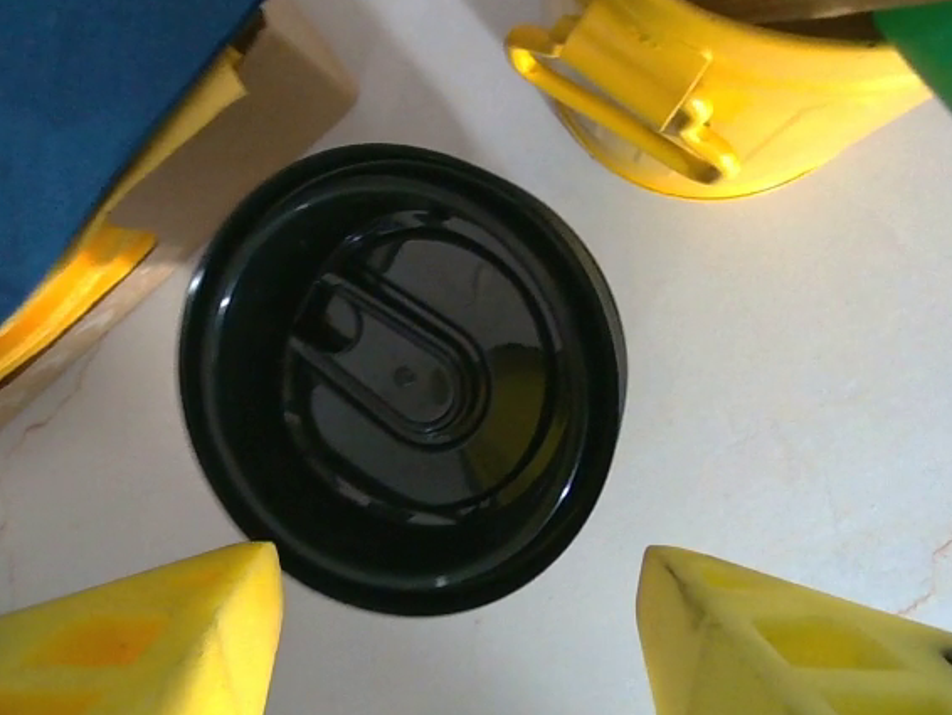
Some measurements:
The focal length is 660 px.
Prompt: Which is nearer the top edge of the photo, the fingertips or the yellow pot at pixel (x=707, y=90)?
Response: The yellow pot at pixel (x=707, y=90) is nearer the top of the photo than the fingertips.

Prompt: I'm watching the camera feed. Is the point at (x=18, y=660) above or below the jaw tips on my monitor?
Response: The point at (x=18, y=660) appears below the jaw tips in the photo.

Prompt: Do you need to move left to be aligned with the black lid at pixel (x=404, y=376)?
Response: Yes

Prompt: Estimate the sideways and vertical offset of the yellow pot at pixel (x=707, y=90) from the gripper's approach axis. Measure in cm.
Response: The in-plane displacement from the gripper axis to the yellow pot at pixel (x=707, y=90) amounts to 3 cm to the right and 6 cm up.

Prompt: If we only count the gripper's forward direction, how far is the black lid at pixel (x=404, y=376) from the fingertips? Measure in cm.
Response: 5 cm.

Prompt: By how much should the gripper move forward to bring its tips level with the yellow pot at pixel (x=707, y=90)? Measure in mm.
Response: The yellow pot at pixel (x=707, y=90) is 30 mm ahead.

